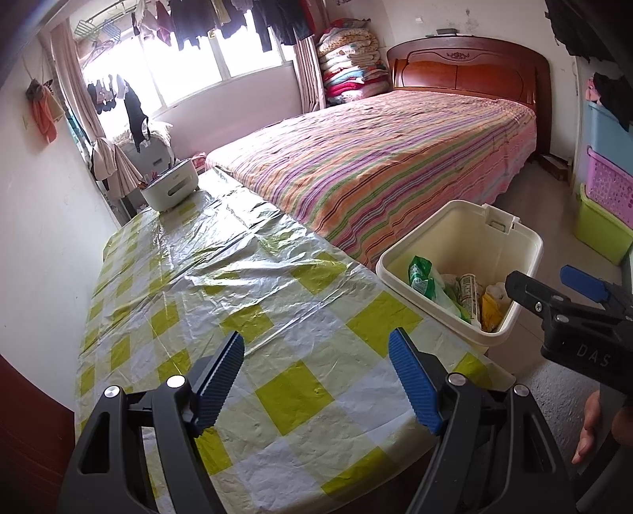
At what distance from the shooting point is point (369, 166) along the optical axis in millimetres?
497

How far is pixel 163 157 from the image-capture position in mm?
1660

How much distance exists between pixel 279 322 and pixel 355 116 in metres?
1.150

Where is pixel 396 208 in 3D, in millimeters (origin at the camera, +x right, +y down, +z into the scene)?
(179, -135, 514)

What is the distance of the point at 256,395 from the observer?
0.202 meters

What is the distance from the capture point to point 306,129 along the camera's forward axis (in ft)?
3.327

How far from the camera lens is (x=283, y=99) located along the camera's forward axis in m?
2.447

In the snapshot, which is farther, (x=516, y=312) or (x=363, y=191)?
(x=363, y=191)

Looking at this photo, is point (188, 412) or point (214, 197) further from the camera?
point (214, 197)

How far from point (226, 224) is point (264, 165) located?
341 mm

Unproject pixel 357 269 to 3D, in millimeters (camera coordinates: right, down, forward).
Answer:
(49, 2, 289)

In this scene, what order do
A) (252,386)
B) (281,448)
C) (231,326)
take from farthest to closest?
1. (231,326)
2. (252,386)
3. (281,448)

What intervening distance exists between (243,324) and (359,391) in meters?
0.156

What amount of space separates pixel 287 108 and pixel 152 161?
1776 mm

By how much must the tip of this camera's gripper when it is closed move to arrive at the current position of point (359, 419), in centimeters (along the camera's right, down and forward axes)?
(3.5, 8.7, 3.5)

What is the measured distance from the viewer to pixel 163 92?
66.75 inches

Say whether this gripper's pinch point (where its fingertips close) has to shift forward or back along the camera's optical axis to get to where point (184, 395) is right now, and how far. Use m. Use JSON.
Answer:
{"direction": "back", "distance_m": 0.063}

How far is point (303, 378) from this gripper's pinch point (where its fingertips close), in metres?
0.101

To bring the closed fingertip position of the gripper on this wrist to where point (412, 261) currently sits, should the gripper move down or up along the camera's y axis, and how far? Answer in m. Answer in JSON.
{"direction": "up", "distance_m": 0.044}

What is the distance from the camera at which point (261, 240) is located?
15.36 inches

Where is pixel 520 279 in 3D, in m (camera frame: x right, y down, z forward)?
(0.128, 0.007, 0.112)

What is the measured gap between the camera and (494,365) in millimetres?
164

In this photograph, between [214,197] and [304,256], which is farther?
[214,197]

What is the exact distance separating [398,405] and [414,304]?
104 mm

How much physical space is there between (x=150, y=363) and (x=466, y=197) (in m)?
0.923

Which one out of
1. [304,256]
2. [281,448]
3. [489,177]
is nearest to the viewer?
[281,448]

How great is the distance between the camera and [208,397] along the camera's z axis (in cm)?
7.4
